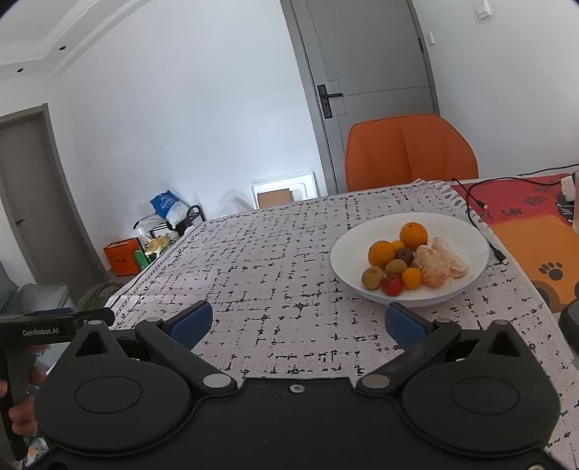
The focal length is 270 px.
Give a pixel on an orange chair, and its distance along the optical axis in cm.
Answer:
(409, 152), 84.4 cm

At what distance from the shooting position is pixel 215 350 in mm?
282

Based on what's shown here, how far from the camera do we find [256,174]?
190.3 centimetres

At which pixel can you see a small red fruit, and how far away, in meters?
(393, 286), 0.283 meters

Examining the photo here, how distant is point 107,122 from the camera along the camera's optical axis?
5.866ft

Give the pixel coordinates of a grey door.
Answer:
(373, 87)

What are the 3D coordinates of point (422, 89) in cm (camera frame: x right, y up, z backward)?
(83.5, 100.1, -146.6)

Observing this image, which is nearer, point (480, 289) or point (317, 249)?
point (480, 289)

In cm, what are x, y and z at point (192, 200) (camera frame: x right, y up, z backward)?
(-84.6, 30.7, -205.9)

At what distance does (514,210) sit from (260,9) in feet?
6.229

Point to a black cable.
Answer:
[497,253]

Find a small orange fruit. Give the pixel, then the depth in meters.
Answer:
(411,277), 0.283 meters

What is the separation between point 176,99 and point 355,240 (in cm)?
195.3

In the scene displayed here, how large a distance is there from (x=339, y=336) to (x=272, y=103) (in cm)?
173.9

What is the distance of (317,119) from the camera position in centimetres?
166.8

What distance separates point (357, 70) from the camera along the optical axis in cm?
148.1

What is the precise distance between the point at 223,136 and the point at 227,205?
516 millimetres

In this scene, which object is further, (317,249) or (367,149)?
(367,149)

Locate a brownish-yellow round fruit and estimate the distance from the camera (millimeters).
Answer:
(373,277), 300 millimeters

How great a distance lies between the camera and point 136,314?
380mm

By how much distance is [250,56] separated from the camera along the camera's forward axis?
1513mm

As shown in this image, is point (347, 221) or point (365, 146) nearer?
point (347, 221)

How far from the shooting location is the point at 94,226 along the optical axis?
7.402ft
